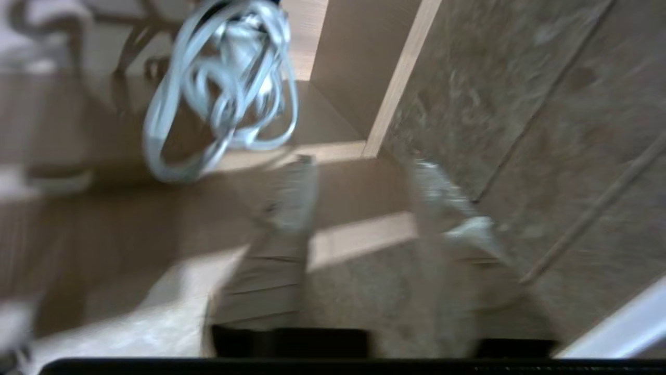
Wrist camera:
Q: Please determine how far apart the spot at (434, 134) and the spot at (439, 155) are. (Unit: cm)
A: 2 centimetres
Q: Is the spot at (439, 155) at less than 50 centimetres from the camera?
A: Yes
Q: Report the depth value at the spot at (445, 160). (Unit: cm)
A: 34 centimetres
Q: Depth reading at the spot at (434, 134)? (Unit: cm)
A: 34 centimetres
